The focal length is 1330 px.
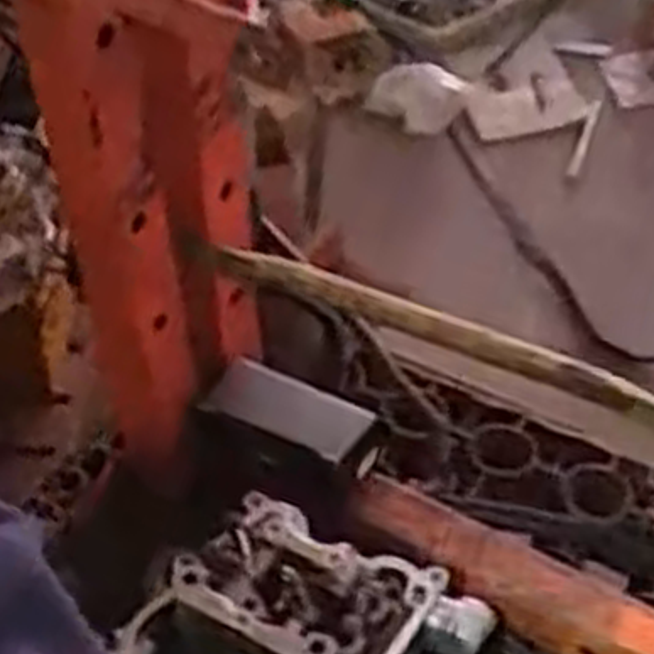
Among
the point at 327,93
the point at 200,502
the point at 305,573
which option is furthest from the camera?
the point at 327,93

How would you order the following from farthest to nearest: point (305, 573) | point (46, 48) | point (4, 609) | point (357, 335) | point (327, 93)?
1. point (327, 93)
2. point (357, 335)
3. point (305, 573)
4. point (46, 48)
5. point (4, 609)

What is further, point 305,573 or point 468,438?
point 468,438

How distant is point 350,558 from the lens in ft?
2.239

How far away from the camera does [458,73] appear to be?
1662 millimetres

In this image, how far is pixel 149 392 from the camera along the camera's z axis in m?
0.767

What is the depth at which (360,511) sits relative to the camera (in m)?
0.795

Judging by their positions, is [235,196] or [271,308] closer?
[235,196]

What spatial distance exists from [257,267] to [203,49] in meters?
0.164

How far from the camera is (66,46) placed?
23.53 inches

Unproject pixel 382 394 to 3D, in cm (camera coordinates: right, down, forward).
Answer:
(3.7, 4.5, 88.5)

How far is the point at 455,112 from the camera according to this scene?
5.270 ft

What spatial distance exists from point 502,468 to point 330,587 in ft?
0.722

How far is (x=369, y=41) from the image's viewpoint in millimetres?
1711

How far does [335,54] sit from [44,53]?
3.843ft

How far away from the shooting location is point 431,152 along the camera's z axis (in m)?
1.632

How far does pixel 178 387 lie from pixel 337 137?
943 millimetres

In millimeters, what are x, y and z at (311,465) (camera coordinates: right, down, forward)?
(-9, 81, 768)

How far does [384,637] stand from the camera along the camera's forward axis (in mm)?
716

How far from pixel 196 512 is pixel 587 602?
0.247 metres

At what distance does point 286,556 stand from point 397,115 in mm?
1020

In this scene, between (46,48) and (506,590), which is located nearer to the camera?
(46,48)

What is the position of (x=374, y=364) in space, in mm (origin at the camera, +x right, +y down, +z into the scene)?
(32, 26, 907)
